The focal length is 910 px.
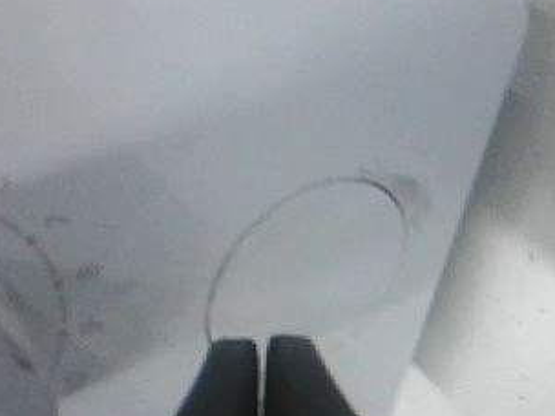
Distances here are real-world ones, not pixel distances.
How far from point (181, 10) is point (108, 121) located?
15mm

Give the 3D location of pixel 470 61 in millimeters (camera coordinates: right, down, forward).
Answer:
(28, -21, 132)

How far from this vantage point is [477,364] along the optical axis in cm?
17.7

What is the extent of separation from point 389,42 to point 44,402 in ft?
0.206

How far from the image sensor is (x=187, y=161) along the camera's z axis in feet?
0.371

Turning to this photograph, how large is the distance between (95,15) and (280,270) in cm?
5.1

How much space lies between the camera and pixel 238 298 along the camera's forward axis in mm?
132

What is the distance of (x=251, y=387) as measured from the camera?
4.05 inches

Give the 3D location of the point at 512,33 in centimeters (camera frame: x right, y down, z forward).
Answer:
(3.4, -2.5, 13.4)

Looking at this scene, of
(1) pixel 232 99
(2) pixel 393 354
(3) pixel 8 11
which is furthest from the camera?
(2) pixel 393 354

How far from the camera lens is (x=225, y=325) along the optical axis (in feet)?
0.439

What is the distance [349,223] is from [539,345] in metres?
0.050

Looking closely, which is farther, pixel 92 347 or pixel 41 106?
pixel 92 347

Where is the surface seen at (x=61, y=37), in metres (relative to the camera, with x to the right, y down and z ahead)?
(-0.023, -0.018, 0.096)

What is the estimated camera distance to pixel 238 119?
0.114m

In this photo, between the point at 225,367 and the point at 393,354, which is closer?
the point at 225,367

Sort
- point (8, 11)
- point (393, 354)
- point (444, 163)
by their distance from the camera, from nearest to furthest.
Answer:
point (8, 11)
point (444, 163)
point (393, 354)

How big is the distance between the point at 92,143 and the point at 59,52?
0.012 metres

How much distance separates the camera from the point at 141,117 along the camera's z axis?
0.348 ft

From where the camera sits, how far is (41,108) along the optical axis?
99mm

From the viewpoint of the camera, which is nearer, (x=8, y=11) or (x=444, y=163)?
(x=8, y=11)

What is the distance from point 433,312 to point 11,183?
107 mm

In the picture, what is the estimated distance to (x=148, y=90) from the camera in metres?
0.105
